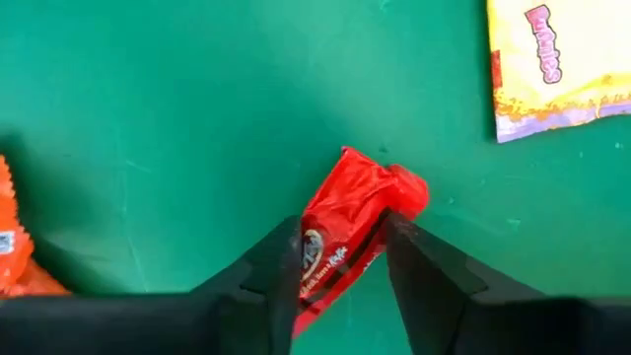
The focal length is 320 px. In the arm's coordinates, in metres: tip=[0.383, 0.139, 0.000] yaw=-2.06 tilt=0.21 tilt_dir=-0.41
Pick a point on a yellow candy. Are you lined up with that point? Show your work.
Yellow candy: at (562, 59)
Where the gripper would land: (344, 230)
Offset right in the picture ≈ 0.066 m
Offset up in the picture ≈ 0.057 m
Picture right, in the arm's axes = (cos(yaw), sin(yaw)) = (cos(-2.06), sin(-2.06)) = (-0.470, -0.883)
Picture up, in the arm's axes = (-sin(yaw), cos(yaw)) = (0.883, -0.470)
Move = offset right × picture right + offset up × picture up = 0.066 × (-0.470, -0.883) + 0.057 × (0.883, -0.470) = (0.019, -0.085) m
New position = tip + move = (0.383, 0.139) + (0.019, -0.085) = (0.402, 0.054) m
Length of the move = √(0.019² + (-0.085)²) = 0.087 m
Lined up (within 0.02 m)? 0.087 ≥ 0.02, so no
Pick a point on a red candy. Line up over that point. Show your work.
Red candy: at (355, 213)
Where the gripper would land: (344, 230)
Offset right in the picture ≈ 0.002 m
Offset up in the picture ≈ 0.009 m
Picture right, in the arm's axes = (cos(yaw), sin(yaw)) = (cos(-2.06), sin(-2.06)) = (-0.470, -0.883)
Picture up, in the arm's axes = (-sin(yaw), cos(yaw)) = (0.883, -0.470)
Move = offset right × picture right + offset up × picture up = 0.002 × (-0.470, -0.883) + 0.009 × (0.883, -0.470) = (0.007, -0.006) m
New position = tip + move = (0.383, 0.139) + (0.007, -0.006) = (0.390, 0.133) m
Length of the move = √(0.007² + (-0.006)²) = 0.009 m
Lined up already (within 0.02 m)? 0.009 < 0.02, so yes
